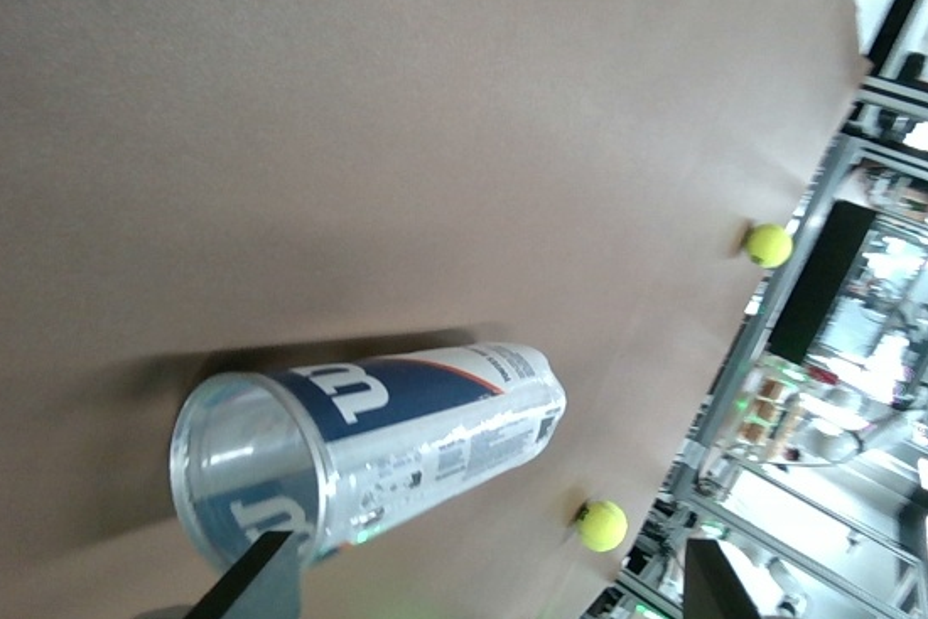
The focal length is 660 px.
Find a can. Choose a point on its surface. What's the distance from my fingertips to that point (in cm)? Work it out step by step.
Where the fingertips would meet: pixel (492, 573), depth: about 16.4 cm
Can: pixel (331, 452), depth: about 22.1 cm
Ahead = object depth - fingertip depth = 22.1 - 16.4 = 5.7 cm
Right of the fingertips: about -5.8 cm
Down from the fingertips: about -1.9 cm
Total distance = sqrt(ahead^2 + right^2 + down^2) = sqrt(5.7^2 + (-5.8)^2 + (-1.9)^2) = 8.4 cm
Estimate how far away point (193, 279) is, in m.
0.218
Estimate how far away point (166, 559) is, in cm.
26.6
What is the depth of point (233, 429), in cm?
25.3
